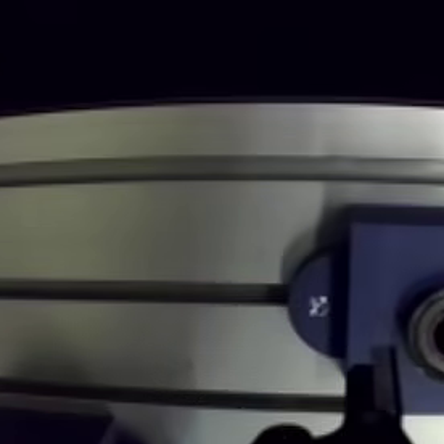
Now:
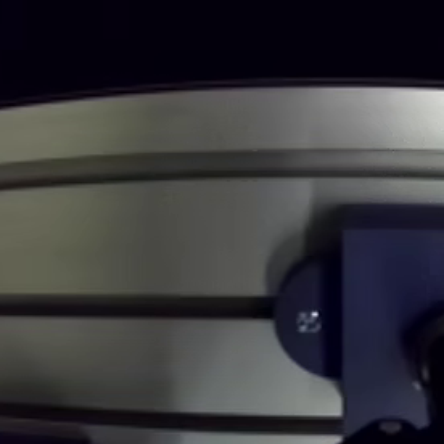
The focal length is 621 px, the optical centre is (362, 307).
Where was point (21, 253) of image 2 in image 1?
[59, 243]
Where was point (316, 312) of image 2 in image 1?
[324, 298]
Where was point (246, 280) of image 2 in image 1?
[263, 270]
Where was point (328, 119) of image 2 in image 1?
[339, 132]
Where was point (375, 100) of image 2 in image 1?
[379, 116]
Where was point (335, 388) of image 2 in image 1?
[340, 367]
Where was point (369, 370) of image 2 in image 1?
[370, 349]
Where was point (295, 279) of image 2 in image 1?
[306, 269]
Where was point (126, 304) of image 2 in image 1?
[153, 291]
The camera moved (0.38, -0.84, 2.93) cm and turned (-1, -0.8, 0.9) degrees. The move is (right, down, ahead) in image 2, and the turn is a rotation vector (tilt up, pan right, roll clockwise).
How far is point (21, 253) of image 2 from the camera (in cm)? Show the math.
In image 1: (59, 243)
Lens distortion: too large to triangulate
Depth: about 19.7 cm
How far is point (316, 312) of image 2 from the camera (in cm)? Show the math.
In image 1: (324, 298)
Lens distortion: small
Corrected for the turn = (324, 298) rotated by (1, 0.8, -0.9) degrees = (332, 288)
Parallax in y = 288 - 312 = -24 px
Pixels from centre = 288 - 307 = -19 px
Depth = (focal length * move down - pixels from centre * move ahead) / parallax = (621 * (-0.84) - (-19) * 2.93) / (-24) = (-521.64 - (-55.67)) / (-24) = -465.97 / (-24) = 19.4 cm
